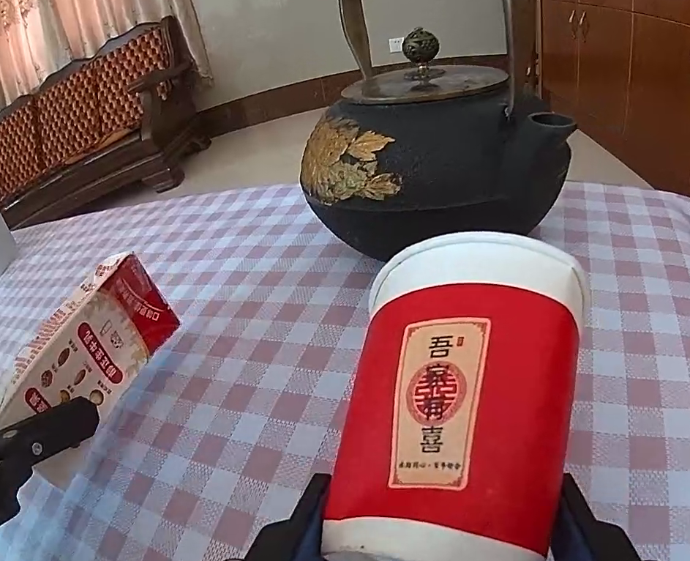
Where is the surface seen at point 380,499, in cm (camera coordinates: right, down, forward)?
(0.6, 4.3, 8.2)

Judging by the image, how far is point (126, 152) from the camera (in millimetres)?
1876

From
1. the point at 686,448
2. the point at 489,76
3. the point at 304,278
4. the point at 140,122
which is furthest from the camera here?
the point at 140,122

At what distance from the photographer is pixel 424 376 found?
0.093 m

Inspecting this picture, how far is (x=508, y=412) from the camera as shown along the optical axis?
84mm

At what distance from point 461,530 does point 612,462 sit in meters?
0.091

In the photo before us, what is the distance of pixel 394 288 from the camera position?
11.6 cm

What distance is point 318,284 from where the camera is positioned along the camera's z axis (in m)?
0.257

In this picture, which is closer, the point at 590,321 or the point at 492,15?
the point at 590,321

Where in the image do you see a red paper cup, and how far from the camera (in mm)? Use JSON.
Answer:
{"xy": [471, 403], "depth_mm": 85}

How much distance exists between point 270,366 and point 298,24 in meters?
2.490

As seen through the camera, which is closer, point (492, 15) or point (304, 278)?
point (304, 278)

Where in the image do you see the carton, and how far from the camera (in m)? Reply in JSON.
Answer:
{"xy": [84, 352], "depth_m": 0.178}

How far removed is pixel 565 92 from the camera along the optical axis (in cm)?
163.6

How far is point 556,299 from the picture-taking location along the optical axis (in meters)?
0.100

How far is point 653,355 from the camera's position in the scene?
157 millimetres

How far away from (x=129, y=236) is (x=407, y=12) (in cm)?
230.7

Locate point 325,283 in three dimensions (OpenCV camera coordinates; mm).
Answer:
(-11, 2, 255)

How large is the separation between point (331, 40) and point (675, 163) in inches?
74.87
